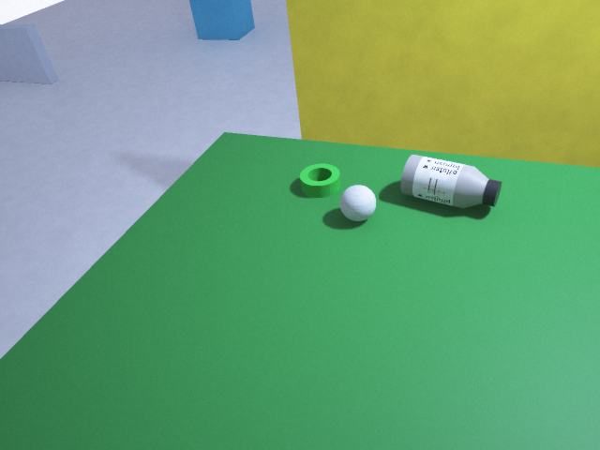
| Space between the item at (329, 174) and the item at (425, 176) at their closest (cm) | 8.2cm |
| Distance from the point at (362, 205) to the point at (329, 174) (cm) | 10.9cm |
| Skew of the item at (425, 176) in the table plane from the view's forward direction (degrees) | 54 degrees |
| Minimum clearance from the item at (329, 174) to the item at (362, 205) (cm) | 3.7cm |
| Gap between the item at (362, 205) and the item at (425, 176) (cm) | 3.8cm |
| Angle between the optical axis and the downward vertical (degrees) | 51 degrees |
